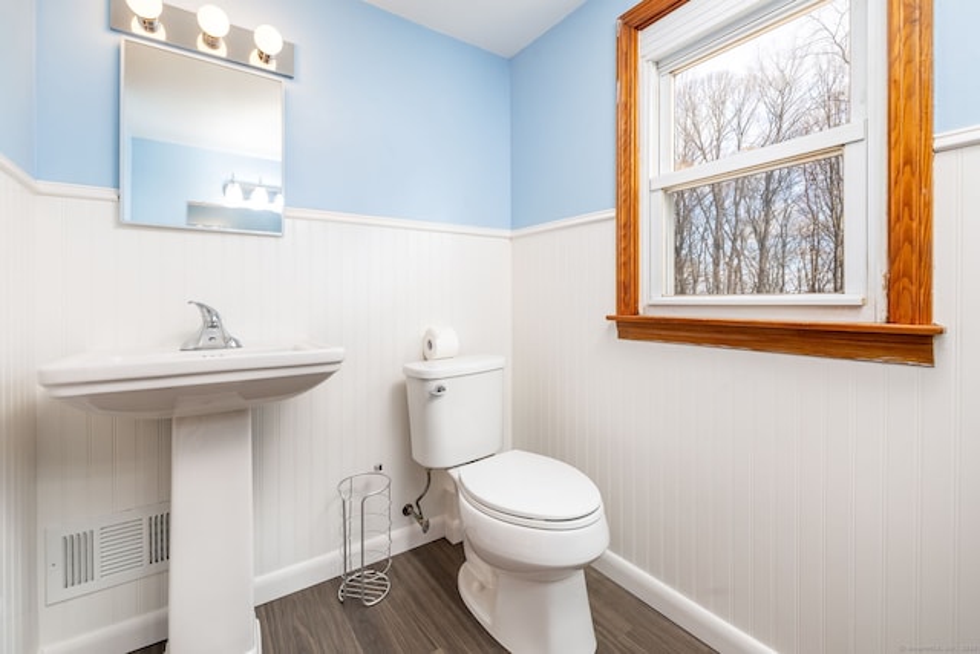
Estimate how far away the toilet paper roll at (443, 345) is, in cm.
174.1
